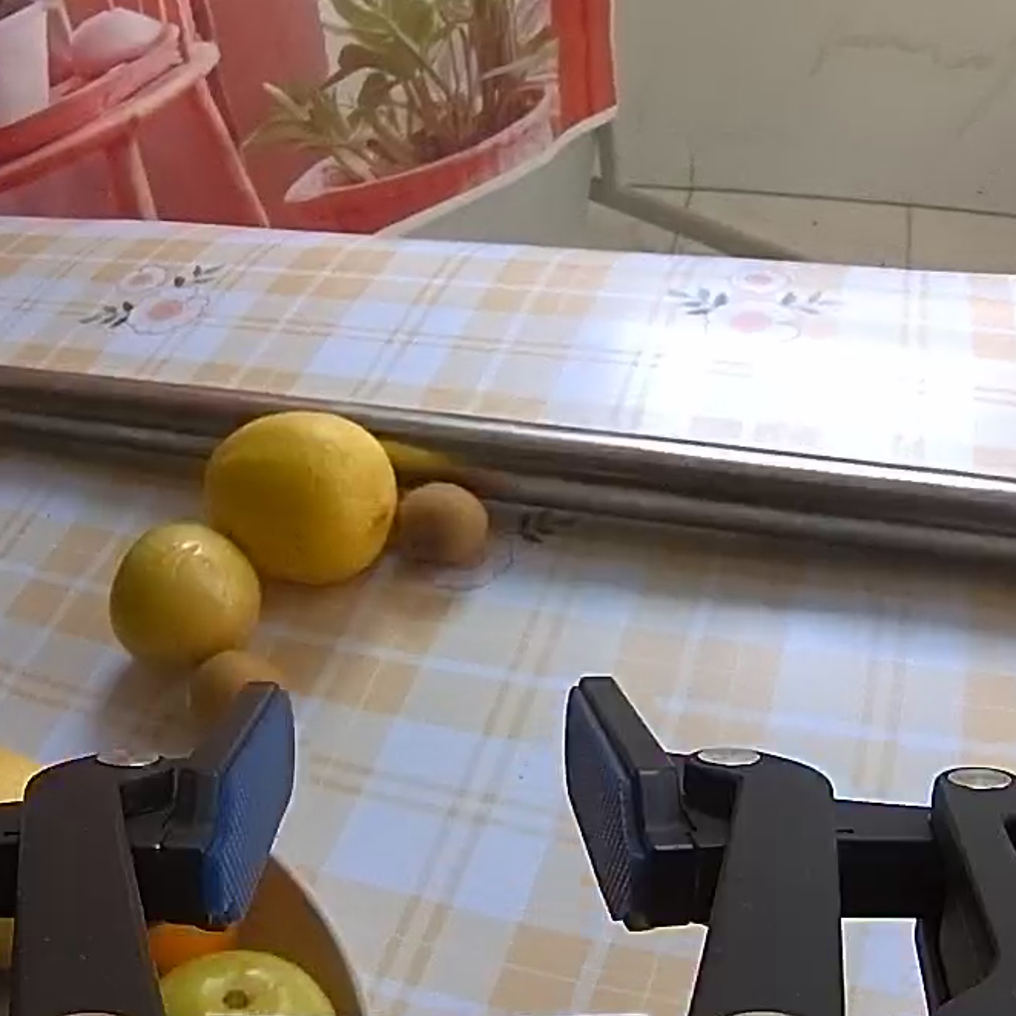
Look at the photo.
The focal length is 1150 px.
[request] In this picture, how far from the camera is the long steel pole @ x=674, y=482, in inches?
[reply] Approximately 14.0 in
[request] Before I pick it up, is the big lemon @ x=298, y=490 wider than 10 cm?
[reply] No
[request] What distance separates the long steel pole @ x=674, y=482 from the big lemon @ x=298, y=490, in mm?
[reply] Approximately 117 mm
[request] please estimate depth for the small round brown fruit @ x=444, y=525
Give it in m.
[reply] Approximately 0.363 m
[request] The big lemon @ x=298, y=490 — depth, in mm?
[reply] Approximately 347 mm
